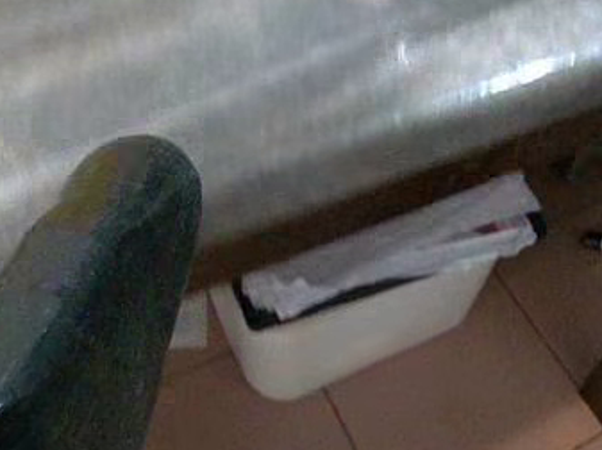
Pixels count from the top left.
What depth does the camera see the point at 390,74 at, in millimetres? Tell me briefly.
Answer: The point at 390,74 sits about 155 millimeters away.
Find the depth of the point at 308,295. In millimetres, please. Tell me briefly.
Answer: I'd say 648 millimeters.
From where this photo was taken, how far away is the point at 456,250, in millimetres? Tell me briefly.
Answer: Somewhere near 680 millimeters.
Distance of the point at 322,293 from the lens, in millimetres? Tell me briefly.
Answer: Close to 655 millimeters.
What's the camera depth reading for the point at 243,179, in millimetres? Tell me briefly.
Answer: That's 138 millimeters.
